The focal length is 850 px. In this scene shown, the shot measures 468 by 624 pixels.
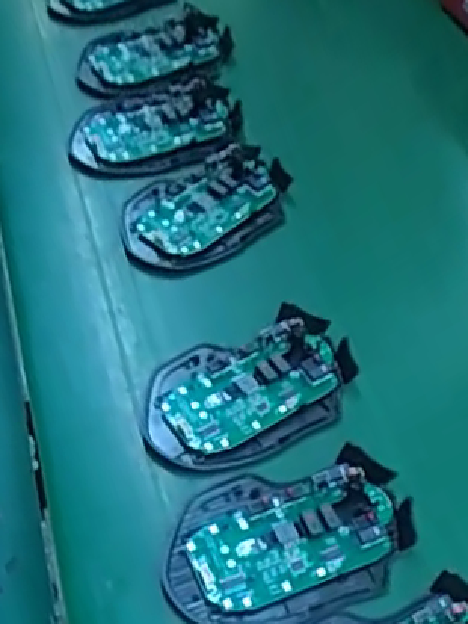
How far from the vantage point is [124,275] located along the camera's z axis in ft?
1.65

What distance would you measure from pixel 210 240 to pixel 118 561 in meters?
0.21

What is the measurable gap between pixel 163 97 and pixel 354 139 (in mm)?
155

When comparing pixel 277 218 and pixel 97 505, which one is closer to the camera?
pixel 97 505

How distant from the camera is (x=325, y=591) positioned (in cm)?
37.1

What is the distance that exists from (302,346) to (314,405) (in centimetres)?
3.5

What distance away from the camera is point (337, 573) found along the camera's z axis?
0.38 metres

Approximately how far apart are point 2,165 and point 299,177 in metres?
0.20

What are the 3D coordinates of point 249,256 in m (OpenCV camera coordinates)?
(0.010, -0.033, 0.519)

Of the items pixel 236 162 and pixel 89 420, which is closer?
pixel 89 420

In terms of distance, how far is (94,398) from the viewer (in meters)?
0.45

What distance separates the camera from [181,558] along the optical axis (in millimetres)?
375

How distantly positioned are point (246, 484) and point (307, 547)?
1.73 inches

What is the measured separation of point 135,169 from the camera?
0.56 metres

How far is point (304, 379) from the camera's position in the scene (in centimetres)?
44.1

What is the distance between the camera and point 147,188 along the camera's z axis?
545 millimetres

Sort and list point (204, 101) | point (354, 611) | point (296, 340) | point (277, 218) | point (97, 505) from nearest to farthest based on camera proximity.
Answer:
point (354, 611) → point (97, 505) → point (296, 340) → point (277, 218) → point (204, 101)

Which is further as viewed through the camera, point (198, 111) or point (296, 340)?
point (198, 111)

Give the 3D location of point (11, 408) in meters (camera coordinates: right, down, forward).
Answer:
(-0.114, 0.050, 0.431)

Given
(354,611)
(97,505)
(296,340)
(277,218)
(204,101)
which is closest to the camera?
(354,611)

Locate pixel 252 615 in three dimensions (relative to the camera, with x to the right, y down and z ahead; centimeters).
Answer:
(0.8, 13.3, 36.2)

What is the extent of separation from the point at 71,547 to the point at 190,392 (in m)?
0.10

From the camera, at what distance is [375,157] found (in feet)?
2.18
